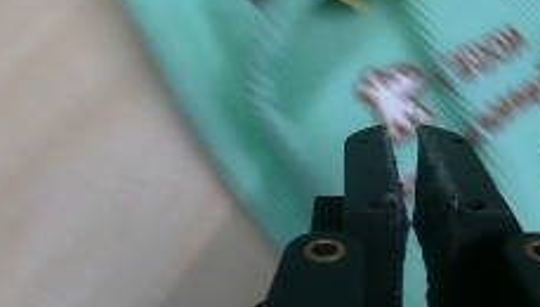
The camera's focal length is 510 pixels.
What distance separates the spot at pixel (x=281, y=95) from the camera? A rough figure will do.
0.15 m.
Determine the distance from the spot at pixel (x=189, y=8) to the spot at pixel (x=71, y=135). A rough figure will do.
0.05 m.
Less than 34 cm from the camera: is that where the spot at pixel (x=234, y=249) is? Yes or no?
Yes.
